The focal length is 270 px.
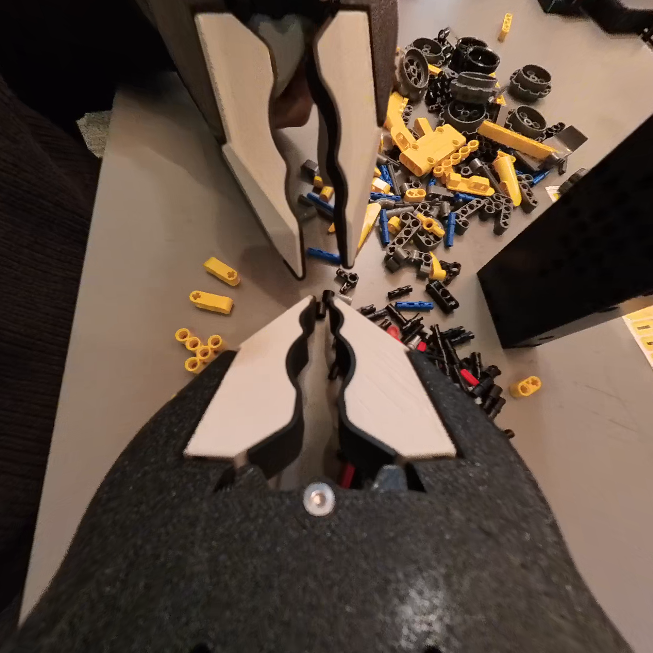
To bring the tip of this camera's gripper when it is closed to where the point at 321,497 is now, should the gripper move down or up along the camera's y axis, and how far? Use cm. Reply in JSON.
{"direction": "down", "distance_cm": 4.8}

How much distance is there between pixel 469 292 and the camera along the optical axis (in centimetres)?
18.5

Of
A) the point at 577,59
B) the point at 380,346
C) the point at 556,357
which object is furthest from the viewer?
the point at 577,59

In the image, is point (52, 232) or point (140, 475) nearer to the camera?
point (140, 475)

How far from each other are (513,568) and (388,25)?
0.180 m

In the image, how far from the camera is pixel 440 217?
20.4 cm

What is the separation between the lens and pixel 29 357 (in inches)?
5.83

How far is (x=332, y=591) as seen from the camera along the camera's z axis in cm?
4.1

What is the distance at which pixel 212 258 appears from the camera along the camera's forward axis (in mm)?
168

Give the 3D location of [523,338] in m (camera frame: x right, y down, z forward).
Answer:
(0.112, 0.007, 0.156)

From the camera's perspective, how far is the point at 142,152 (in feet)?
0.666

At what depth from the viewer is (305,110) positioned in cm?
16.4

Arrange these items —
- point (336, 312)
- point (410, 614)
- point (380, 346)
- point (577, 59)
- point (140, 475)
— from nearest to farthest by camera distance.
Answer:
point (410, 614) < point (140, 475) < point (380, 346) < point (336, 312) < point (577, 59)

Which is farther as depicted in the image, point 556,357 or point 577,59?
point 577,59

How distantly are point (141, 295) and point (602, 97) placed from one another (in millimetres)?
466

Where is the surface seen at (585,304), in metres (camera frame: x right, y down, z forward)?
(0.114, -0.010, 0.121)

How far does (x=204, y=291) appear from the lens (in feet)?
0.553

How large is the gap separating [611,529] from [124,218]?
334mm

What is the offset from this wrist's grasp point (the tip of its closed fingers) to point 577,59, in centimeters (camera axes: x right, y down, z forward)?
(28.0, -28.3, 15.2)

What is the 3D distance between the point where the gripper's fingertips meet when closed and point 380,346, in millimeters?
61

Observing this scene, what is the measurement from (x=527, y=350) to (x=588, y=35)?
433mm

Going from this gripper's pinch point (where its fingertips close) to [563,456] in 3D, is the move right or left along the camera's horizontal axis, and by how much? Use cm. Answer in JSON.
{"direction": "right", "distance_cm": 13.2}

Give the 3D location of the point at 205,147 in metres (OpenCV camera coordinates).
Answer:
(-0.093, -0.138, 0.210)

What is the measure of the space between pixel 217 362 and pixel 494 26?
0.480 metres

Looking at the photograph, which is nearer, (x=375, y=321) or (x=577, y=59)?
(x=375, y=321)

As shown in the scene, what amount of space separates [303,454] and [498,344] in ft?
0.449

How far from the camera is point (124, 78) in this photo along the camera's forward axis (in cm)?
23.7
